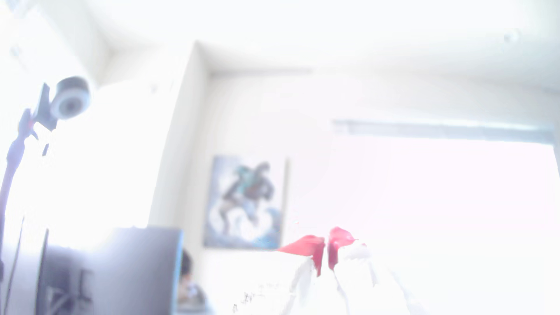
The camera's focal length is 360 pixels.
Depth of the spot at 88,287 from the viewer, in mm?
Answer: 648 millimeters
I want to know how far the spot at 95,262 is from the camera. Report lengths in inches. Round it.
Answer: 26 inches
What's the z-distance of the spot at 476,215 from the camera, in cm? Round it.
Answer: 125 centimeters
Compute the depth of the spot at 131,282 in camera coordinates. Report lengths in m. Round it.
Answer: 0.65 meters
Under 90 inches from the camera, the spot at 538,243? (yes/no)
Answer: Yes
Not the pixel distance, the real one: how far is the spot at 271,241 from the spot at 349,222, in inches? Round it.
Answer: 12 inches
